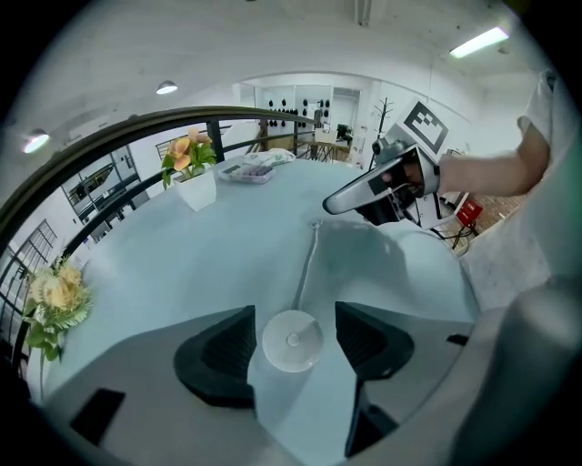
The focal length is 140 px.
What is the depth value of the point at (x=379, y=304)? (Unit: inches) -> 5.1 inches
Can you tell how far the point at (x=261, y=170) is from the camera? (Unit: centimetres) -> 34.5 centimetres
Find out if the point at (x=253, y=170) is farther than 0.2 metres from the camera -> yes
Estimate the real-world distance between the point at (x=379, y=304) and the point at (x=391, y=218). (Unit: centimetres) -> 14.1 centimetres
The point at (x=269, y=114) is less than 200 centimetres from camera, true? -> yes
